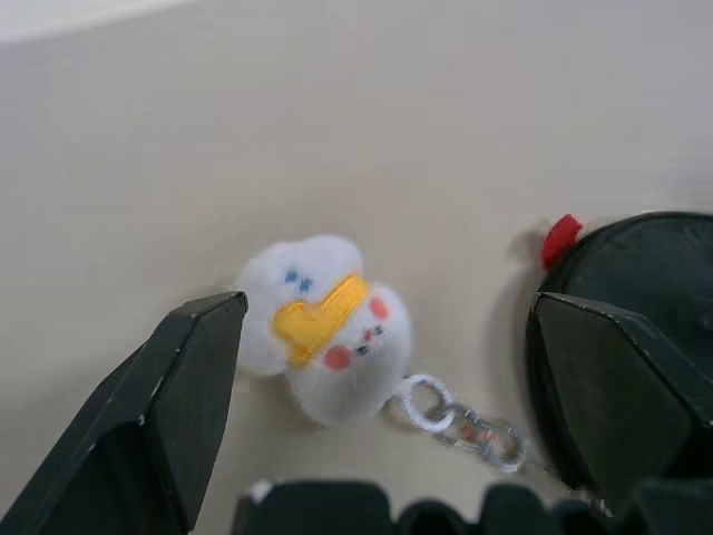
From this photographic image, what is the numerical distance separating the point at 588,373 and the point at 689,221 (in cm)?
17.1

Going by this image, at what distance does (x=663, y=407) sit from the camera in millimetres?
64

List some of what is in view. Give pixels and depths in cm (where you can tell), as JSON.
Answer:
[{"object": "short chain", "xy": [462, 418]}, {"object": "small white-yellow charm", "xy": [324, 328], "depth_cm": 15.1}]

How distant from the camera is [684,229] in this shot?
0.658 ft

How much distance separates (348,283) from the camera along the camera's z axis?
0.158 metres

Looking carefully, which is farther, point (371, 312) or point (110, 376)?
point (371, 312)

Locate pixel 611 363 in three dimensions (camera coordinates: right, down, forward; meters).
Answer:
(0.044, 0.016, 0.075)

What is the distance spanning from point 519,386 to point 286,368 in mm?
86

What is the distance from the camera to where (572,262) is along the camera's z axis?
7.30 inches

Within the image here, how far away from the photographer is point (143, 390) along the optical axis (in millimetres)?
62

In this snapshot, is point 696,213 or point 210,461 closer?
point 210,461

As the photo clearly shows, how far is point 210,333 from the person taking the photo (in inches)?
3.11

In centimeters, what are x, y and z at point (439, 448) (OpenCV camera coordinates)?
(2.8, 6.2, 15.0)

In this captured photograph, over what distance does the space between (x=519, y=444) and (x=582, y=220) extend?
11.4 centimetres

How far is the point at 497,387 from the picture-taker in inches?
6.36

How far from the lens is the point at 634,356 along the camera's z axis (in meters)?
0.070

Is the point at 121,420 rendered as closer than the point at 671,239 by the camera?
Yes

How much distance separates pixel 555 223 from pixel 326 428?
140 millimetres
